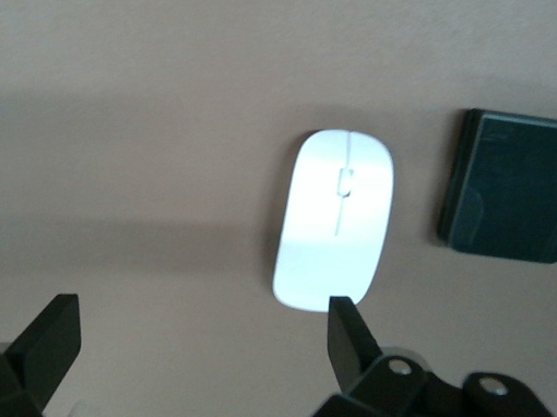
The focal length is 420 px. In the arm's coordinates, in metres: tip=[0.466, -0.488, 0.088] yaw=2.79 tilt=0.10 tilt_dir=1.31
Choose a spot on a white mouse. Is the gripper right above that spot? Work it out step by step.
White mouse: at (340, 198)
Where the gripper would land: (212, 233)
Offset right in the picture: about 0.071 m
Offset up in the picture: about 0.028 m
Picture right, in the arm's axes = (cos(yaw), sin(yaw)) = (cos(2.79), sin(2.79)) = (-0.939, 0.344)
Picture up, in the arm's axes = (-sin(yaw), cos(yaw)) = (-0.344, -0.939)
Move = offset right * picture right + offset up * picture up = 0.071 * (-0.939, 0.344) + 0.028 * (-0.344, -0.939) = (-0.076, -0.002) m
Target = tip + move = (0.466, -0.488) + (-0.076, -0.002) = (0.390, -0.490) m
Distance to move = sqrt((-0.076)^2 + (-0.002)^2) = 0.076 m
Lined up (within 0.02 m)? 0.076 >= 0.02, so no
